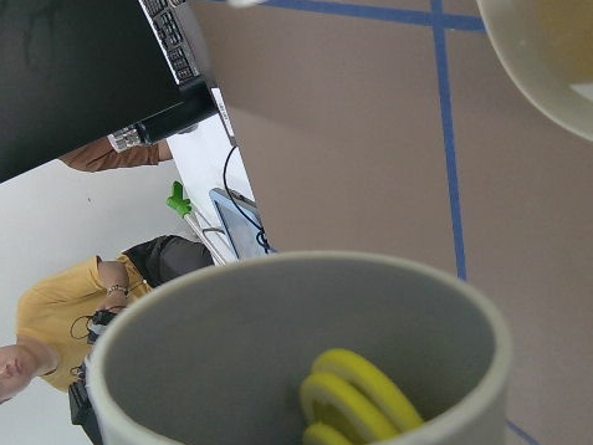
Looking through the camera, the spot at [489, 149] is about 41.9 centimeters away.
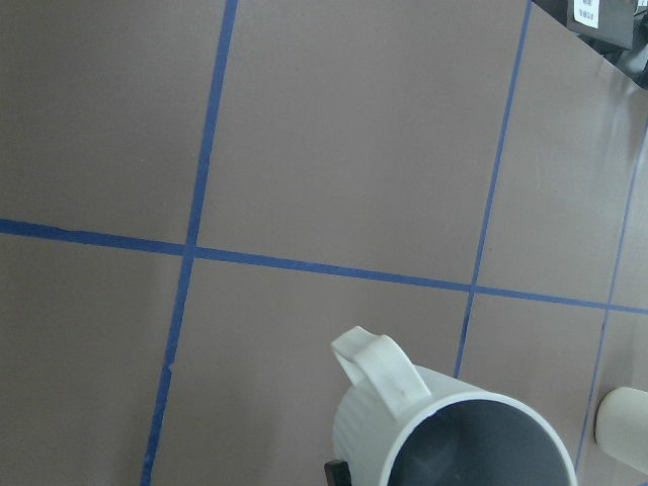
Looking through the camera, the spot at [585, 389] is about 85.4 centimeters away.
